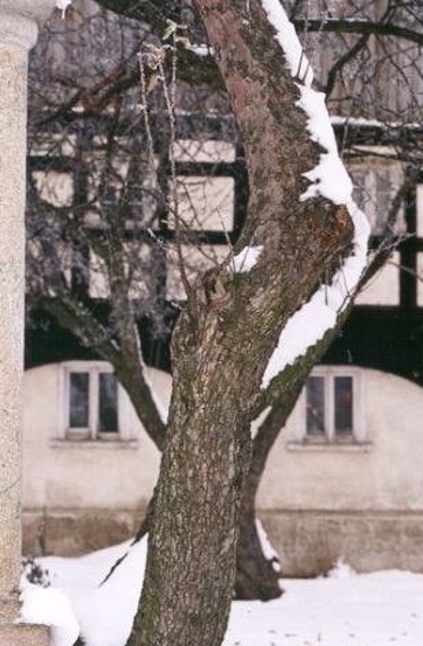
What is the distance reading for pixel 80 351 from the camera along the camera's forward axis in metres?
16.0

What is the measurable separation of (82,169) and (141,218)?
172 centimetres

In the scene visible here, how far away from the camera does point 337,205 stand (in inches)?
214

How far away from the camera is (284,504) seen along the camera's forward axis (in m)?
16.1

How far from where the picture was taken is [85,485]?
16.0 metres

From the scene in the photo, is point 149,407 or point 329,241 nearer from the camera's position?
point 329,241

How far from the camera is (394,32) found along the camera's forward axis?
785cm

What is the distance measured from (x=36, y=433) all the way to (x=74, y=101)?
25.4 ft

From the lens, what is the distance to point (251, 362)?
5520mm

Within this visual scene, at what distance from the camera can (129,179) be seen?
11.4 meters

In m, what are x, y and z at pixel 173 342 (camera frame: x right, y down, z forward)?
(-0.15, 0.08, 5.56)

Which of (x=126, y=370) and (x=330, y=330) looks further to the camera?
(x=126, y=370)

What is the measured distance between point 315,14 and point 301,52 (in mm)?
5749

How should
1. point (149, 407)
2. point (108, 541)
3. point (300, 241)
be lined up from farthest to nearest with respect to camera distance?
point (108, 541), point (149, 407), point (300, 241)

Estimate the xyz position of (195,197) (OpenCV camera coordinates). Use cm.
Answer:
(-18, -135, 1544)

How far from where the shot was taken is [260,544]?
14051 mm

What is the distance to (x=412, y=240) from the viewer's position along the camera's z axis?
53.2ft

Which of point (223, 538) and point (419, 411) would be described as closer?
point (223, 538)

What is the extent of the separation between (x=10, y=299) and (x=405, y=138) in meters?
7.16

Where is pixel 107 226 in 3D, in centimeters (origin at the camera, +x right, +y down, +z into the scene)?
(-86, -79, 1182)

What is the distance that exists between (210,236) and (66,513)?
3.44 m

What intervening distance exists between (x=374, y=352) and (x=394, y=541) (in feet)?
6.90

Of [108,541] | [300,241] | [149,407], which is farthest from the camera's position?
[108,541]
